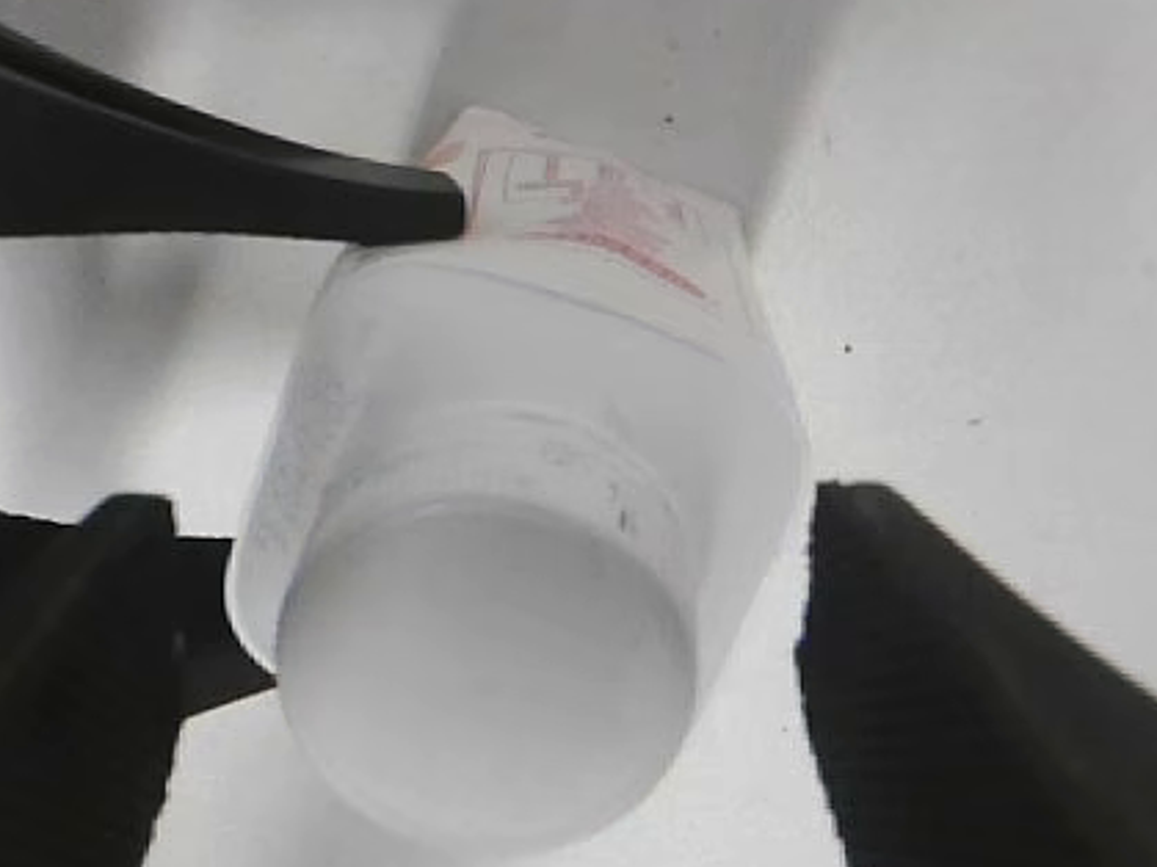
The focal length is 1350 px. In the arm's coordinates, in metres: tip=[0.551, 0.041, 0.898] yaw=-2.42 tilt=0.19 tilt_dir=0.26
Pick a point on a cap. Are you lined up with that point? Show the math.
Cap: at (484, 669)
Going straight down, the gripper lands at: (496, 590)
Error right in the picture ≈ 0.000 m
Error up in the picture ≈ -0.004 m
Picture right, in the arm's axes = (cos(yaw), sin(yaw)) = (cos(-2.42), sin(-2.42)) = (-0.751, -0.661)
Picture up, in the arm's axes = (-sin(yaw), cos(yaw)) = (0.661, -0.751)
Move = error right · picture right + error up · picture up = 0.000 · (-0.751, -0.661) + (-0.004) · (0.661, -0.751) = (-0.003, 0.003) m
Target = tip + move = (0.551, 0.041) + (-0.003, 0.003) = (0.548, 0.044) m
Distance to move = √((-0.003)² + 0.003²) = 0.004 m
Lined up (within 0.02 m)? 0.004 < 0.02, so yes
